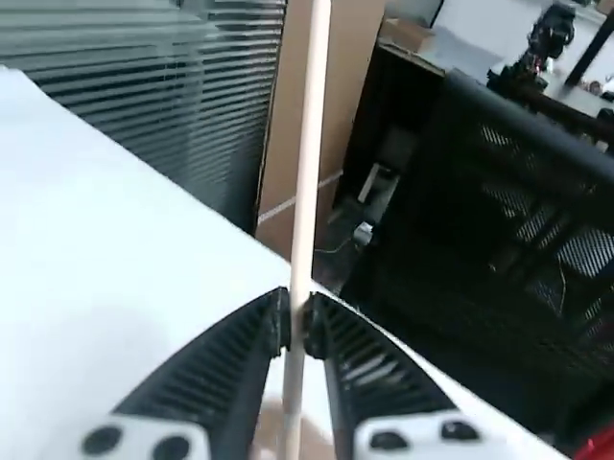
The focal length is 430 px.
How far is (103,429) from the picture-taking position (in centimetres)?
7.6

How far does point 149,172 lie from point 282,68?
1.929 ft

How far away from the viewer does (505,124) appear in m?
0.40

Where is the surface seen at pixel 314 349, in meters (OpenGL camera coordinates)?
(-0.001, -0.034, -0.124)

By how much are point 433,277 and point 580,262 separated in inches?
6.90

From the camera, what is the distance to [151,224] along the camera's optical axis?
404 mm

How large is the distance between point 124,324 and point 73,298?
0.142ft

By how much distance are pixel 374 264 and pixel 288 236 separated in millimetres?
792

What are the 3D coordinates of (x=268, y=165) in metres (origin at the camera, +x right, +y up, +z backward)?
(-0.121, 0.163, -1.079)

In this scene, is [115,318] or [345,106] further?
[345,106]

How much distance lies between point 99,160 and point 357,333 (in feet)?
1.39

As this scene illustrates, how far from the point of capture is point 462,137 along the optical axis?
0.44 m

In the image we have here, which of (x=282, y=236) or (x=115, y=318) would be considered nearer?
(x=115, y=318)

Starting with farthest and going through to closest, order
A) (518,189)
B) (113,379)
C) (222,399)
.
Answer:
(518,189), (113,379), (222,399)

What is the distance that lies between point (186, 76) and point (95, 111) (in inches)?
8.11

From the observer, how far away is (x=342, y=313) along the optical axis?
124mm

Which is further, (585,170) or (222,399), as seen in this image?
(585,170)

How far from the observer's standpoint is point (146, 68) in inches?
30.85

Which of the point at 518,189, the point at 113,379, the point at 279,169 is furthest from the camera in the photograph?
the point at 279,169

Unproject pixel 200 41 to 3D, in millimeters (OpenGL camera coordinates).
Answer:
(-229, 372, -855)

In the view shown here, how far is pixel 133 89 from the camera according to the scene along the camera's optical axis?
2.562 feet

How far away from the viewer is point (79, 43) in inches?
25.85

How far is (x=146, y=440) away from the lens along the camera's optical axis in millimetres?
73
